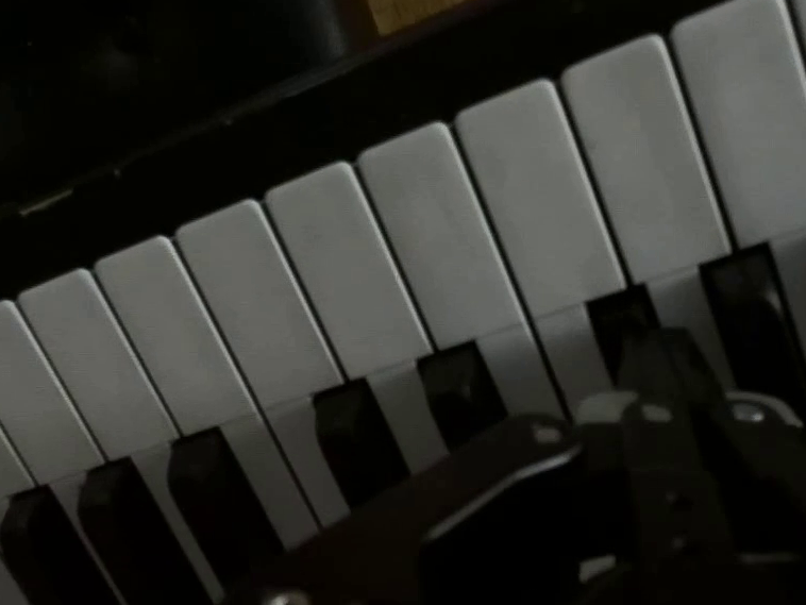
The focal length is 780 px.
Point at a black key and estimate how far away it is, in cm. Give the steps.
Location: (621, 314)
Edge pixels: (596, 343), (658, 321)
Size in pixels = sqrt((658 - 596)^2 + (343 - 321)^2) = 66 px
Actual size ≈ 1.5 cm
Distance from the camera = focal length * actual size / size in pixels = 780 * 1.5 / 66 = 17.7 cm
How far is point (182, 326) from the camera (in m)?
0.19
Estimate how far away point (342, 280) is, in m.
0.18
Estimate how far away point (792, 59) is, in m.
0.15
